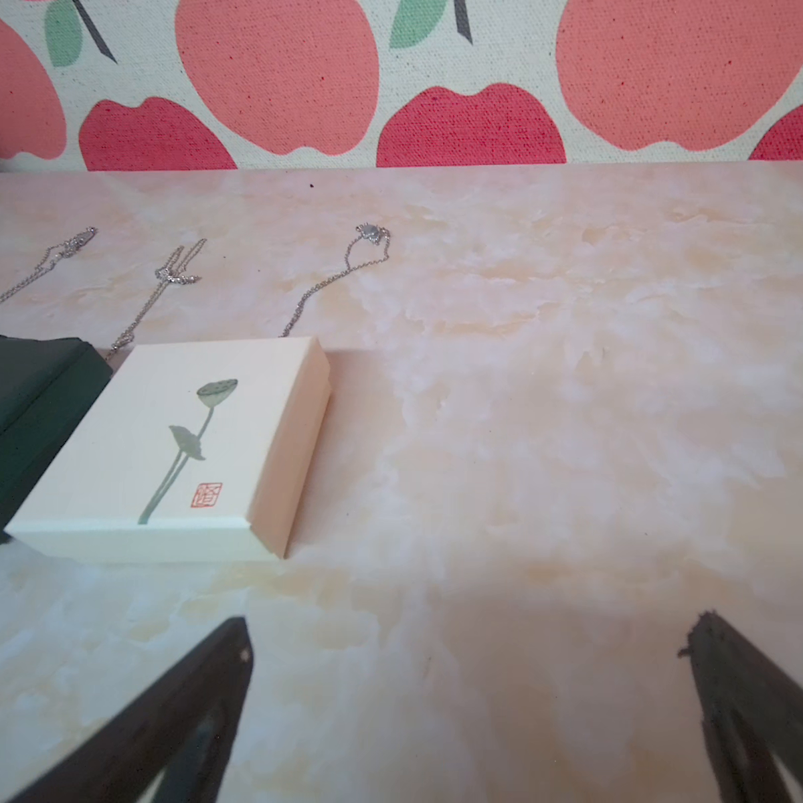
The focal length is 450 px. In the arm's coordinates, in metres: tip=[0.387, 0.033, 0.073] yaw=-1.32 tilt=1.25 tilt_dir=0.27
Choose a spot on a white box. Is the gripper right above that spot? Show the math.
White box: at (170, 452)
Going straight down, the gripper lands at: (481, 714)
Offset right in the picture ≈ -0.114 m
Offset up in the picture ≈ 0.071 m
Picture right, in the arm's axes = (cos(yaw), sin(yaw)) = (cos(-1.32), sin(-1.32)) = (0.248, -0.969)
Picture up, in the arm's axes = (-sin(yaw), cos(yaw)) = (0.969, 0.248)
Move = offset right * picture right + offset up * picture up = -0.114 * (0.248, -0.969) + 0.071 * (0.969, 0.248) = (0.041, 0.128) m
Goal = tip + move = (0.387, 0.033) + (0.041, 0.128) = (0.428, 0.161) m
Length of the move = sqrt(0.041^2 + 0.128^2) = 0.134 m
Lined up (within 0.02 m)? 0.134 >= 0.02, so no
